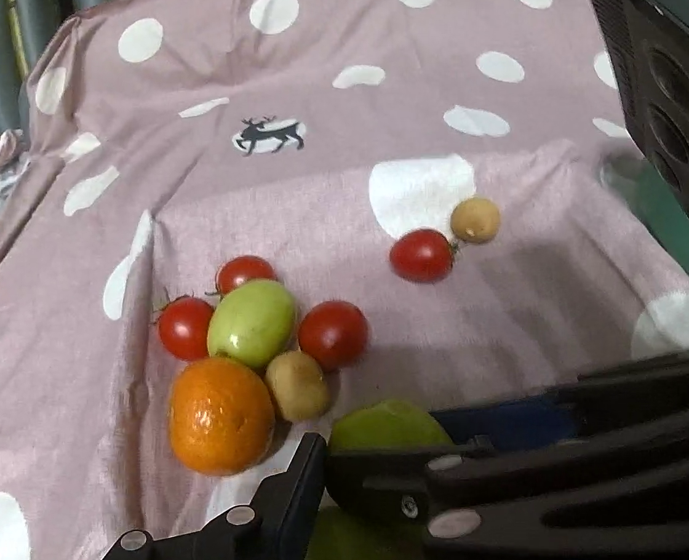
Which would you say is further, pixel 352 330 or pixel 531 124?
pixel 531 124

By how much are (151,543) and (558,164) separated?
0.949 feet

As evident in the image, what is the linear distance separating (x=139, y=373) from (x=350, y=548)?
0.111 meters

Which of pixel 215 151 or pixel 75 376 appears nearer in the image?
pixel 75 376

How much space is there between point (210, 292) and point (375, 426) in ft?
0.391

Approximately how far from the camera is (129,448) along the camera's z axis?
0.377ft

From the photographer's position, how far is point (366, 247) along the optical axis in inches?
8.38

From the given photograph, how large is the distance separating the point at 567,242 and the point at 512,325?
73 mm

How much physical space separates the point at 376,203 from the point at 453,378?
112 mm

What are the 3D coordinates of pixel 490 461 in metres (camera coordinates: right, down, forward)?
(0.023, 0.029, 0.053)

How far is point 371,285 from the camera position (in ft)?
0.638

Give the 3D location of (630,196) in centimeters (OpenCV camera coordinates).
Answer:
(21.8, -7.7, 23.2)

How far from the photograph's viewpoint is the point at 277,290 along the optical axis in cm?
16.1

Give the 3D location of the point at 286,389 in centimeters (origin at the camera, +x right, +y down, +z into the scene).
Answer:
(-2.2, 3.9, 13.1)

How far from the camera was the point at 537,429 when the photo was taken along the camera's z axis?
9.8 centimetres

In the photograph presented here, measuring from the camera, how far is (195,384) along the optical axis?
0.116 meters

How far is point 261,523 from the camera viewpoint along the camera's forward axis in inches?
2.73

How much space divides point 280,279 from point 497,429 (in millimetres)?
135

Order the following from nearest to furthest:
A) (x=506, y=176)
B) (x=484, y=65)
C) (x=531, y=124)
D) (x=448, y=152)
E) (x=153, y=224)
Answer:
1. (x=153, y=224)
2. (x=506, y=176)
3. (x=448, y=152)
4. (x=531, y=124)
5. (x=484, y=65)

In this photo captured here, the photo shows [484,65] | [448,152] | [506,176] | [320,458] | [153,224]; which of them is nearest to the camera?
[320,458]

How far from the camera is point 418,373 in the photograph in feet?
0.511

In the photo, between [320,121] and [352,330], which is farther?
[320,121]

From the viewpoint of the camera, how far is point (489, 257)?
20.3cm
